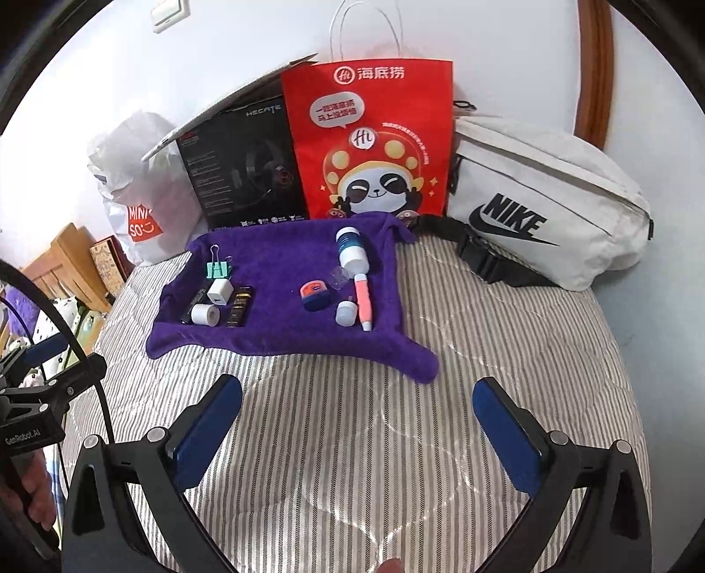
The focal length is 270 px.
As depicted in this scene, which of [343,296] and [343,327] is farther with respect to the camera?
[343,296]

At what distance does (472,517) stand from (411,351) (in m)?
0.181

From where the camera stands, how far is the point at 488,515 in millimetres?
168

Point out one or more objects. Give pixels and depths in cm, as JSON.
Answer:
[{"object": "purple towel", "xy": [282, 260], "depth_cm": 40.6}]

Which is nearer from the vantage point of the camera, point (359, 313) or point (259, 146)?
point (359, 313)

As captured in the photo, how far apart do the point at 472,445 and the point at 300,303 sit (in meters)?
0.265

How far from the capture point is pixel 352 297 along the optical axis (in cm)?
32.0

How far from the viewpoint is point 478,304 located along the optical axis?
0.327 meters

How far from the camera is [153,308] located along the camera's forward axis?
0.380 meters

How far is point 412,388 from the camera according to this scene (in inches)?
10.47

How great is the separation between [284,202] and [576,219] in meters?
0.450

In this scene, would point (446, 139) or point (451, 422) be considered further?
point (446, 139)

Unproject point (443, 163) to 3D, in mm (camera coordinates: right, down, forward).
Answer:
(126, -203, 354)

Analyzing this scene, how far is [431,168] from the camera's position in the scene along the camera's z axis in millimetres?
362

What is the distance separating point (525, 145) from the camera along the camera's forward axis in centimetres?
26.4

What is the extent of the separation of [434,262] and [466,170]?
0.499 feet

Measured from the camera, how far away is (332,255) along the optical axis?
0.401 metres

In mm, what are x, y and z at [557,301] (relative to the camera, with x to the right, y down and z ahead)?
(288, 3, 315)
